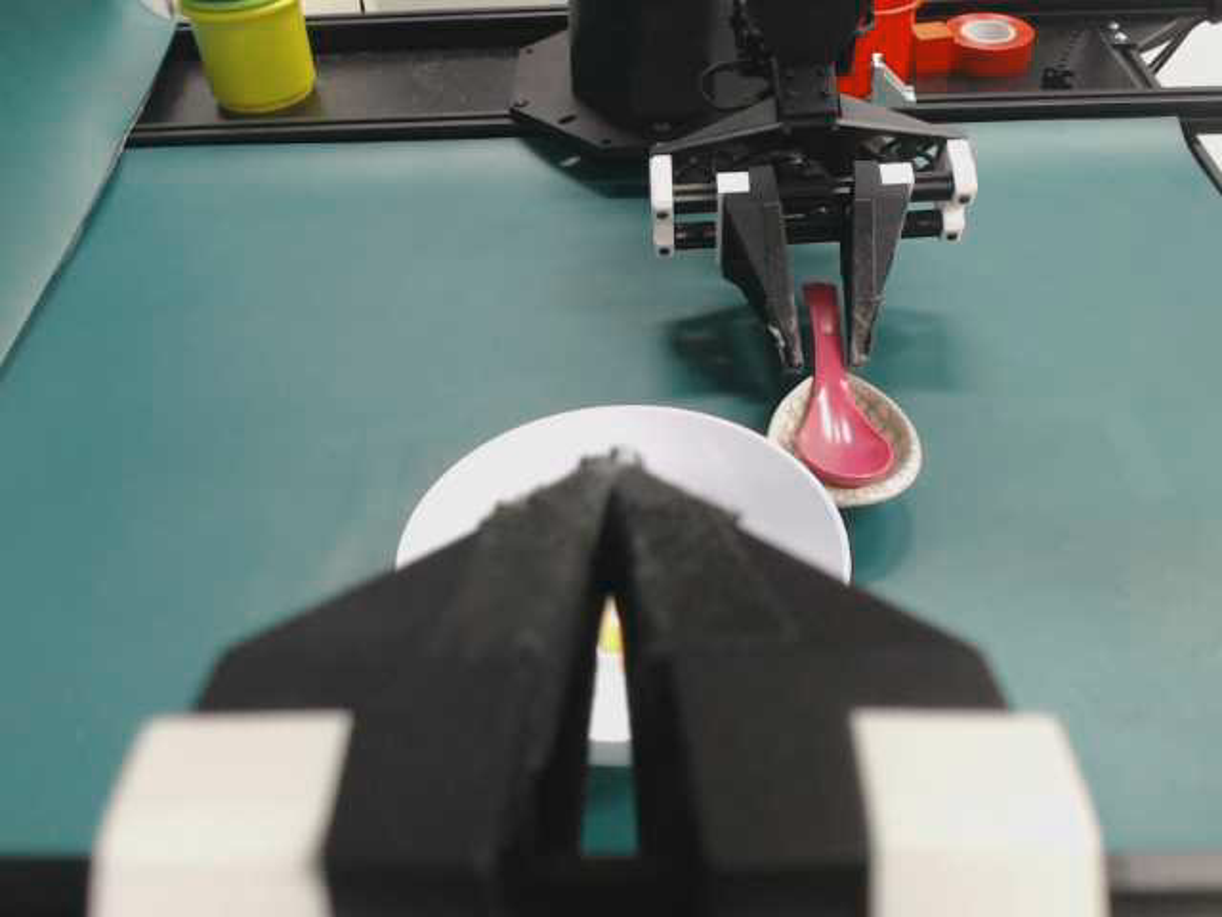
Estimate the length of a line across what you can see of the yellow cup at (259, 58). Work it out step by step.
Real size ≈ 7.2 cm
Endpoints: (201, 58), (314, 58)
Size in pixels = 314 - 201 = 113 px
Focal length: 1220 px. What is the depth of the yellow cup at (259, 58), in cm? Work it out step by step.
Distance from the camera = focal length · real size / size in pixels = 1220 · 7.2 / 113 = 77.7 cm
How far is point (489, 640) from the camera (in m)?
0.072
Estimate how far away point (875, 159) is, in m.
0.540
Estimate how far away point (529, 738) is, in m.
0.065
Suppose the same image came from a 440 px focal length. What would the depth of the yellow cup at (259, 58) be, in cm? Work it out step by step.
Distance from the camera = focal length · real size / size in pixels = 440 · 7.2 / 113 = 28.0 cm
